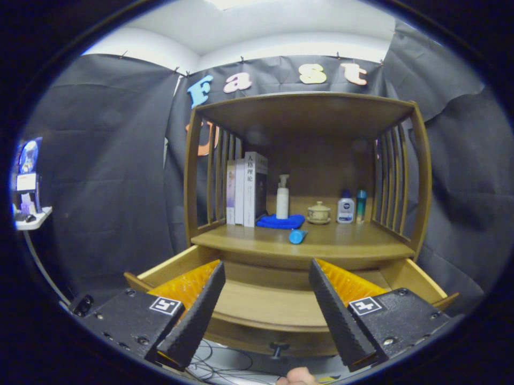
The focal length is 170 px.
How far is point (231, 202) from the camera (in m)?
0.561
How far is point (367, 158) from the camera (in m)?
0.581
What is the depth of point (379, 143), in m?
0.503
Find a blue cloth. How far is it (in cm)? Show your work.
Pixel: (269, 222)
Endpoints: (258, 221), (303, 221)
Apparent span = 303 - 258 = 45 px
True span ~ 15.0 cm
Distance = focal length * true span / apparent span = 170 * 15.0 / 45 = 56.7 cm
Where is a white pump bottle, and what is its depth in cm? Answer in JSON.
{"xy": [283, 191], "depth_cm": 62.9}
